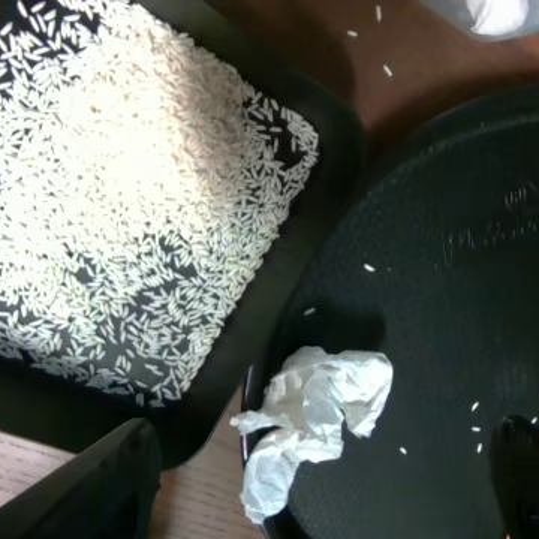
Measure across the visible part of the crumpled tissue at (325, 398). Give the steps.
Physical size ≈ 9.0 cm
Edge pixels: (246, 466), (380, 352)
Size in pixels = √((380 − 246)² + (466 − 352)²) = 176 px
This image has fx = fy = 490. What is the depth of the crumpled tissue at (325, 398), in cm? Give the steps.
Depth = focal length × physical size / size in pixels = 490 × 9.0 / 176 = 25.1 cm
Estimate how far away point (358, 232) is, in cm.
25.8
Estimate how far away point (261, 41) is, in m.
0.217
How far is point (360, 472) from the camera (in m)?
0.300
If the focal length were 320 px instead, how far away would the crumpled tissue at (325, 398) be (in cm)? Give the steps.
Depth = focal length × physical size / size in pixels = 320 × 9.0 / 176 = 16.4 cm
